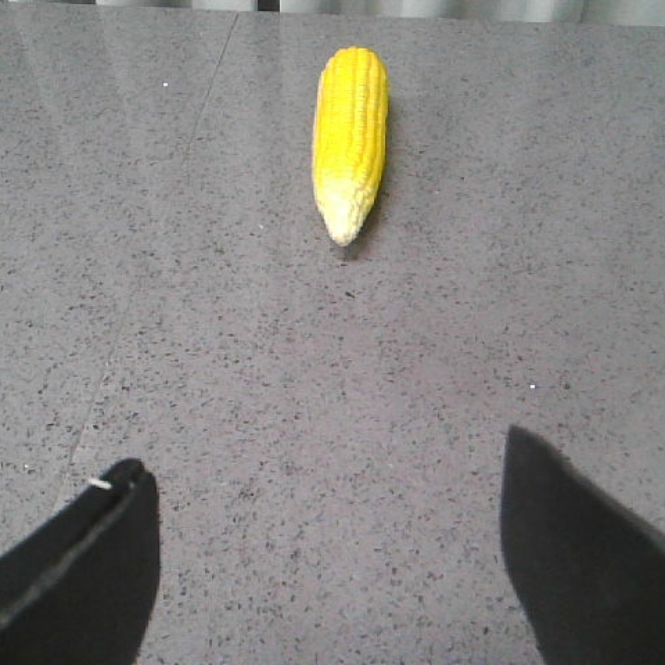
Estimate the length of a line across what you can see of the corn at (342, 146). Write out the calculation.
Actual span ≈ 4.8 cm
Endpoints: (311, 145), (386, 148)
Span in pixels = √((386 − 311)² + (148 − 145)²) = 75 px
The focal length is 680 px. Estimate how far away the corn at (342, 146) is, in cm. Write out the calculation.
Depth = focal length × actual span / span in pixels = 680 × 4.8 / 75 = 43.5 cm
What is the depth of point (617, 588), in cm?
7.8
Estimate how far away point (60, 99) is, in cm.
53.1
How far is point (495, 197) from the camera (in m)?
0.452
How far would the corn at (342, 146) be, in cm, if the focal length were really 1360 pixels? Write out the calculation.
Depth = focal length × actual span / span in pixels = 1360 × 4.8 / 75 = 87.0 cm
